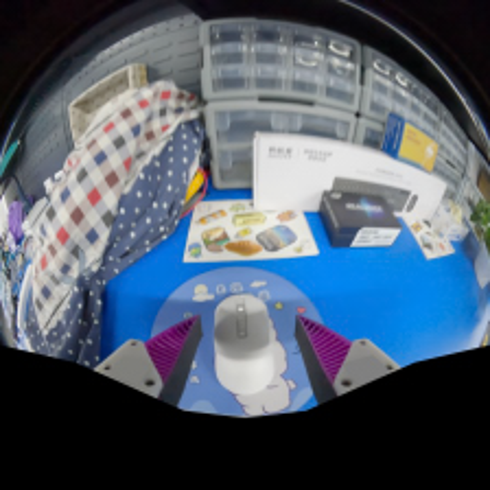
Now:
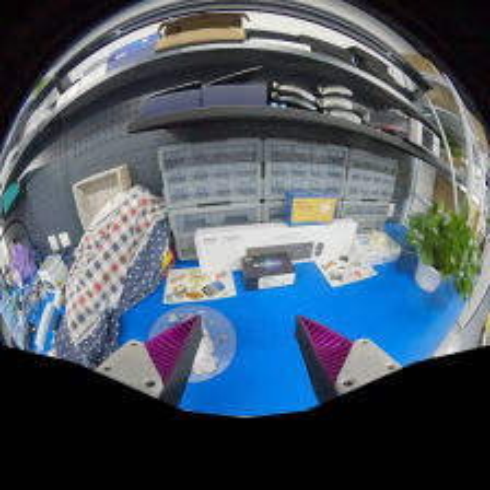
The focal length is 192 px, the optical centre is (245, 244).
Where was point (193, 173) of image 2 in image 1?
[258, 51]
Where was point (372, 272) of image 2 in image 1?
[451, 248]
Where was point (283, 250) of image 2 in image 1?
[379, 193]
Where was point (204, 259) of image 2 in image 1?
[265, 184]
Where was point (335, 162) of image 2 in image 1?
[430, 107]
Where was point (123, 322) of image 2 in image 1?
[109, 297]
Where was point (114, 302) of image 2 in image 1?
[94, 262]
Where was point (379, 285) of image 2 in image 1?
[457, 267]
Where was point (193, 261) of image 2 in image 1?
[239, 191]
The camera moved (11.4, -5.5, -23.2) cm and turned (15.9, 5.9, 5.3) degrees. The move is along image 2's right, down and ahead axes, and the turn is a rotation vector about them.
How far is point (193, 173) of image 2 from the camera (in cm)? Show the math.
In image 1: (258, 51)
Lens distortion: too large to triangulate
Estimated depth ≈ 49.1 cm
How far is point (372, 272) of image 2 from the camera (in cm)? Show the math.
In image 1: (451, 248)
Lens distortion: too large to triangulate
Estimated depth ≈ 55.6 cm
